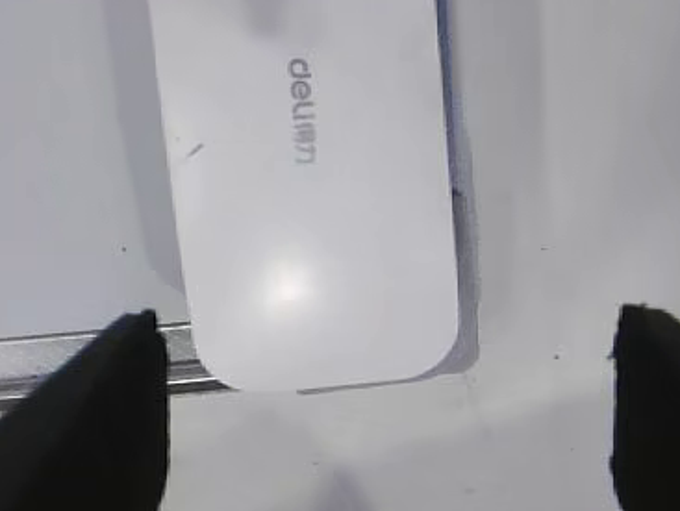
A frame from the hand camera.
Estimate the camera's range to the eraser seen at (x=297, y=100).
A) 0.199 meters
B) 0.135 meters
A
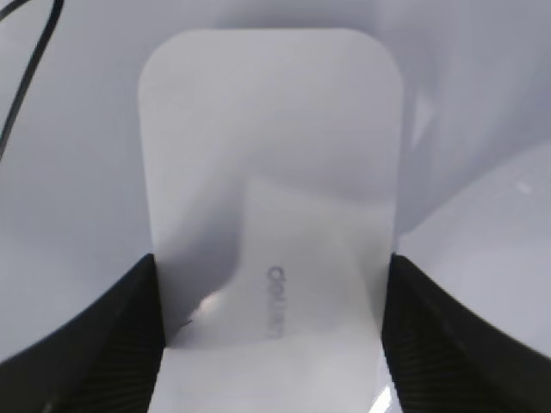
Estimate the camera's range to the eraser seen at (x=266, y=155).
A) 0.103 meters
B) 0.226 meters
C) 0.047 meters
A
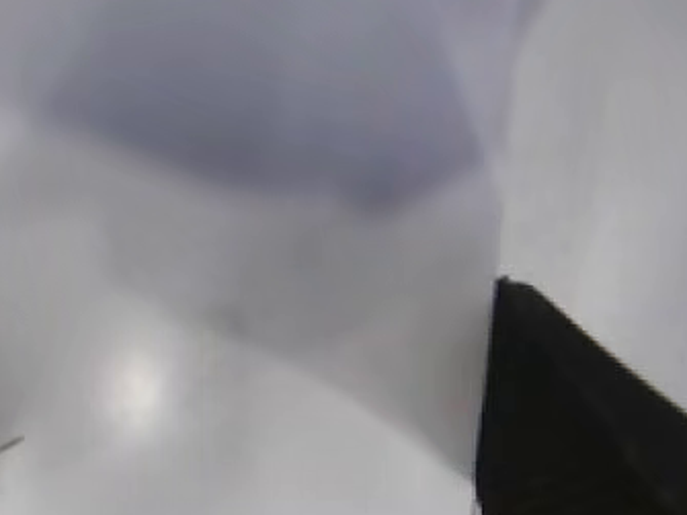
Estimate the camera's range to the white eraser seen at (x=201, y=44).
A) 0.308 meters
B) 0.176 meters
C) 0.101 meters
C
